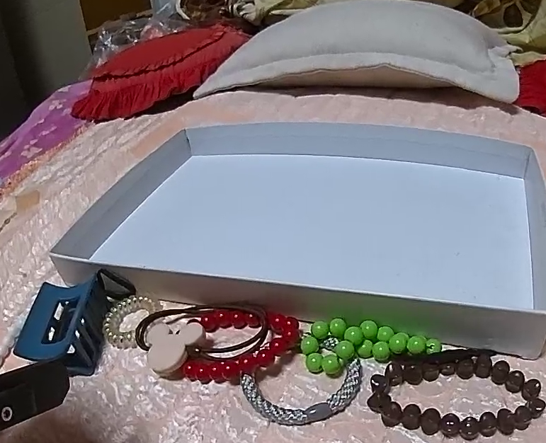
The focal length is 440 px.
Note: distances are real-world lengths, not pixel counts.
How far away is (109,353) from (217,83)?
0.454 metres

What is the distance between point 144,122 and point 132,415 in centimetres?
50.4

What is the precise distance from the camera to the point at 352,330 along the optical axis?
8.22 inches

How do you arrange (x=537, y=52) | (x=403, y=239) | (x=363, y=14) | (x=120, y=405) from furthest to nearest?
1. (x=537, y=52)
2. (x=363, y=14)
3. (x=403, y=239)
4. (x=120, y=405)

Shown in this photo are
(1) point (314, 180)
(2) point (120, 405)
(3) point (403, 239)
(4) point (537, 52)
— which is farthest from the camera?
(4) point (537, 52)

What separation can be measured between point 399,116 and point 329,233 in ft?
0.771

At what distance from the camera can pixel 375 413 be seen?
18.2 centimetres

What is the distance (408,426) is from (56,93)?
43.54 inches

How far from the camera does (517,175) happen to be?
33.6 cm

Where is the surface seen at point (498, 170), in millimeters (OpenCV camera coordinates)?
(189, -54, 345)

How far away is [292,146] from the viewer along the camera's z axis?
42.3 cm

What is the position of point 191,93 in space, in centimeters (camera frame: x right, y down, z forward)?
(-13.6, -21.3, 68.8)

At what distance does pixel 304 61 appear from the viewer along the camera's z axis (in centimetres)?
55.2

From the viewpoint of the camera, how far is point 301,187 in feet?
1.192

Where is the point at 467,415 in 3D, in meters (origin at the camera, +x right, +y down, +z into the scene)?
(0.088, 0.086, 0.170)

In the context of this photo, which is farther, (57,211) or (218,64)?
(218,64)

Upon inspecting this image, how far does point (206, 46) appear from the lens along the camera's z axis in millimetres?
666

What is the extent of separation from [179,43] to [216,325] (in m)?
0.599

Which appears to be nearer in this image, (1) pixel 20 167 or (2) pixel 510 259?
(2) pixel 510 259

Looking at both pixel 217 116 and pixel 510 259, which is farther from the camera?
pixel 217 116

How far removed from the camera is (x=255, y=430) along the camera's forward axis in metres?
0.186

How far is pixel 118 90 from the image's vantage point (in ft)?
2.198

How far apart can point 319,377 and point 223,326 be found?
0.228 ft
